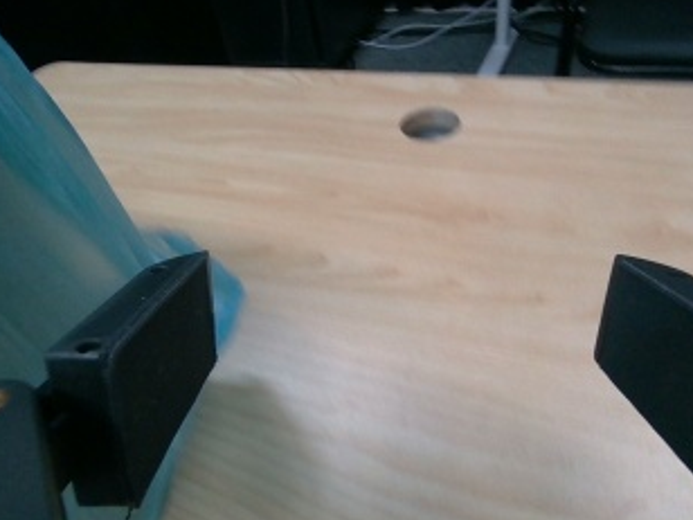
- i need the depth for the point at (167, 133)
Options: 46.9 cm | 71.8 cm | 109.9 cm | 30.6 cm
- 46.9 cm
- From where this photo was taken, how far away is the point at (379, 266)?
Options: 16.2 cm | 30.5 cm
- 30.5 cm
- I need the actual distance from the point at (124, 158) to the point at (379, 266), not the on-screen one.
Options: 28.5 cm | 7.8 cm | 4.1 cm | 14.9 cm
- 28.5 cm
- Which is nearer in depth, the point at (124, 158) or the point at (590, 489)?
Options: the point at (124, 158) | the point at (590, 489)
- the point at (590, 489)
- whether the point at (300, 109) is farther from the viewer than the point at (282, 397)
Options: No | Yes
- Yes
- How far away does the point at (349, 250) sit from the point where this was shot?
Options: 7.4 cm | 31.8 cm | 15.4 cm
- 31.8 cm
